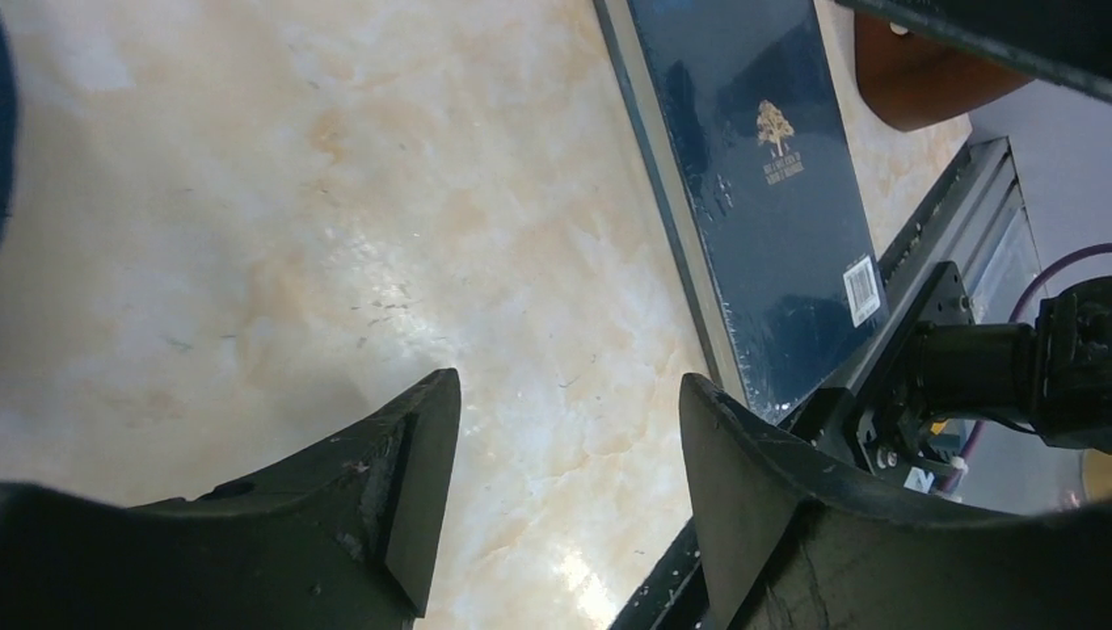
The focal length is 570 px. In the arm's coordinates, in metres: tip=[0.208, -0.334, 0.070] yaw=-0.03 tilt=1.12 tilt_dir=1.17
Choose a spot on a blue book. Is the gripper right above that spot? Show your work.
Blue book: pixel (720, 59)
Spot straight below the gripper: (467, 387)
Gap right in the picture ≈ 0.107 m
Gap up in the picture ≈ 0.146 m
Picture right, in the arm's axes = (cos(yaw), sin(yaw)) = (cos(-0.03), sin(-0.03)) = (1.000, -0.030)
Picture up, in the arm's axes = (-sin(yaw), cos(yaw)) = (0.030, 1.000)
Move = gap right × picture right + gap up × picture up = 0.107 × (1.000, -0.030) + 0.146 × (0.030, 1.000) = (0.111, 0.143) m
Target = tip + move = (0.208, -0.334) + (0.111, 0.143) = (0.319, -0.191) m
Distance to move = √(0.111² + 0.143²) = 0.181 m
Lined up (within 0.02 m)? 0.181 ≥ 0.02, so no
